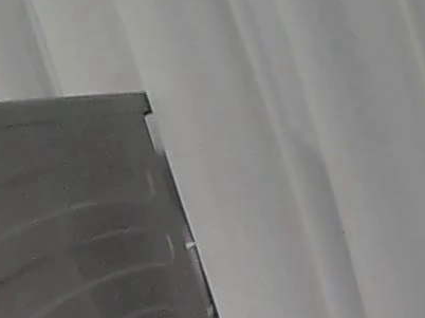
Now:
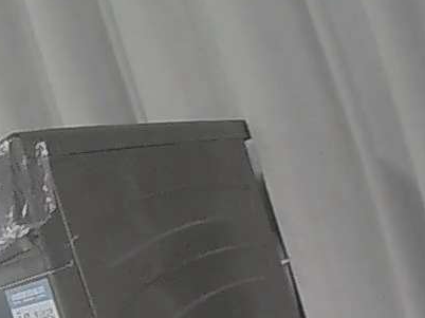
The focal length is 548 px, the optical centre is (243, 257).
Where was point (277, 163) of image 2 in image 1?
[180, 138]
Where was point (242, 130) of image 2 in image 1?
[142, 104]
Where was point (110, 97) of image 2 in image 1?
[28, 71]
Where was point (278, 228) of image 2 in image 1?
[184, 209]
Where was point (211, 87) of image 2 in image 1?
[121, 60]
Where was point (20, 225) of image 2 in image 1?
out of view
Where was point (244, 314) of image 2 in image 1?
[135, 303]
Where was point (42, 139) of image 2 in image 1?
out of view
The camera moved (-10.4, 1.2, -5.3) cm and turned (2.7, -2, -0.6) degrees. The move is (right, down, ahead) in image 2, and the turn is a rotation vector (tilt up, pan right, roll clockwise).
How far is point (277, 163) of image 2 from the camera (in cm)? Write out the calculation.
In image 1: (180, 138)
Lens distortion: small
Corrected for the turn = (180, 138) rotated by (-2.7, 2, 0.6) degrees = (201, 165)
Disparity in x = 201 - 277 = -76 px
Pixels from centre = 201 - 243 = -42 px
Depth = (focal length * move right - pixels from centre * move ahead) / disparity = (548 * (-10.4) - (-42) * (-5.3)) / (-76) = (-5699.2 - 222.6) / (-76) = -5921.8 / (-76) = 77.9 cm
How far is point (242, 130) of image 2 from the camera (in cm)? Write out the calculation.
In image 1: (142, 104)
Lens distortion: too large to triangulate
Depth ≈ 77.0 cm
